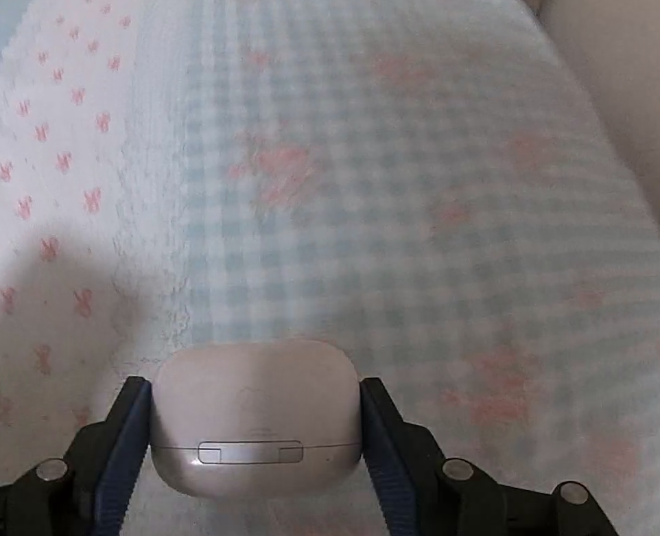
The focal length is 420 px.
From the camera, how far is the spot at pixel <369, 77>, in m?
Approx. 0.267 m.

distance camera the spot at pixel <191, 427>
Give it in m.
Approx. 0.097 m.

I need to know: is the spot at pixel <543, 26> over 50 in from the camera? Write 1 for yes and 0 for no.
0

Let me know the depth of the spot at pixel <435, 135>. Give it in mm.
Approx. 251 mm.

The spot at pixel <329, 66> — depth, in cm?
Approx. 26.8 cm.

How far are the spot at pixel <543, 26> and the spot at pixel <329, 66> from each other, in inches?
Approx. 19.0 in.

